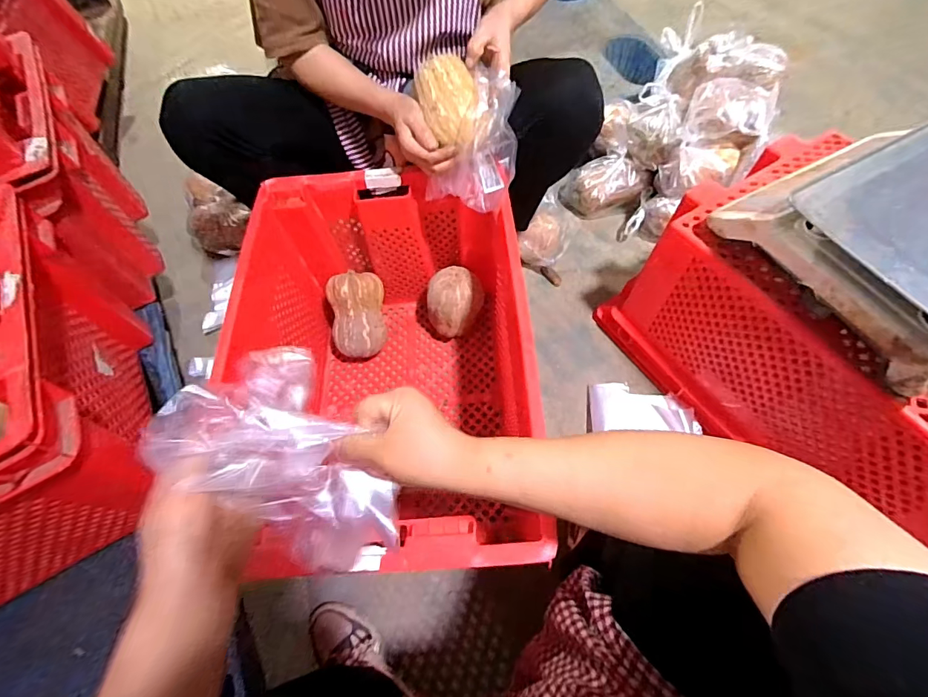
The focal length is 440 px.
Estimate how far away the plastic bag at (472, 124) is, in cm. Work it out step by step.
Edge pixels: (477, 65), (478, 212)
Physical span ≈ 23.2 cm
Span in pixels = √((478 − 477)² + (212 − 65)²) = 147 px
Distance from the camera = focal length × physical span ÷ span in pixels = 440 × 23.2 ÷ 147 = 69.4 cm
